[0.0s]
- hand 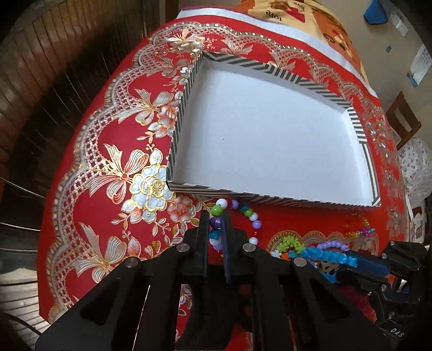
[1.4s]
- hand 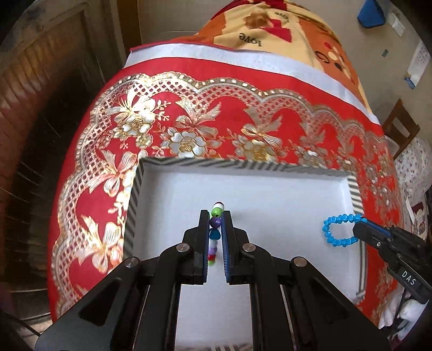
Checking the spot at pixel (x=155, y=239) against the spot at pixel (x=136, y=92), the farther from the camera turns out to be the spot at pixel (x=136, y=92).
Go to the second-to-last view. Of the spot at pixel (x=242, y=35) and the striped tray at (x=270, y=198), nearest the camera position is the striped tray at (x=270, y=198).
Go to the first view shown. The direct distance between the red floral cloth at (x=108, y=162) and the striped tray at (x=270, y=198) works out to 18.6cm.
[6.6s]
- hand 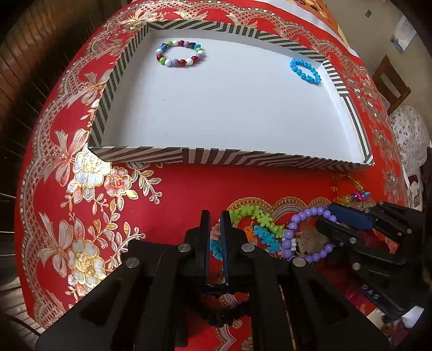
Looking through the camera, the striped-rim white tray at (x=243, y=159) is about 13.4cm away.
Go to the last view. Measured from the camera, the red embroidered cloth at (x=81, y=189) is 12.8cm away.
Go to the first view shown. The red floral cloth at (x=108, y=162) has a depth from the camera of 17.3cm.
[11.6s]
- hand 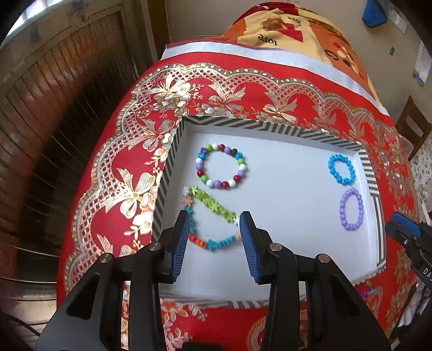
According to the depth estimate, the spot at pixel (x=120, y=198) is 20.3cm from the camera.
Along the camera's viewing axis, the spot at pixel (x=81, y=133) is 30.6cm out.
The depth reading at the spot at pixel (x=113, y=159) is 23.0cm.
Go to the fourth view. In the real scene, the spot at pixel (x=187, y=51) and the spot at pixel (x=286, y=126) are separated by 28.2cm, point to point.
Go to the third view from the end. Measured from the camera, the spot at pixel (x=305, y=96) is 26.1cm away.
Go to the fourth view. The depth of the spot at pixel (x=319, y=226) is 18.8cm.
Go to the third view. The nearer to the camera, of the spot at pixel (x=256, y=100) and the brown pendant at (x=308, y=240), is the brown pendant at (x=308, y=240).
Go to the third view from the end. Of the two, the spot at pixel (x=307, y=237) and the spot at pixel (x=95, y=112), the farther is the spot at pixel (x=95, y=112).
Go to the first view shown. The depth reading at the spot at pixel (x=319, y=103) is 26.5cm.
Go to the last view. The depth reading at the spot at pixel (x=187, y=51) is 30.2cm.
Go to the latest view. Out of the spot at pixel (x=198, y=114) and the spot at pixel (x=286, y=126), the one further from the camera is the spot at pixel (x=198, y=114).
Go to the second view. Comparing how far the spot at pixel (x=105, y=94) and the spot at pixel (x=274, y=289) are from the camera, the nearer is the spot at pixel (x=274, y=289).
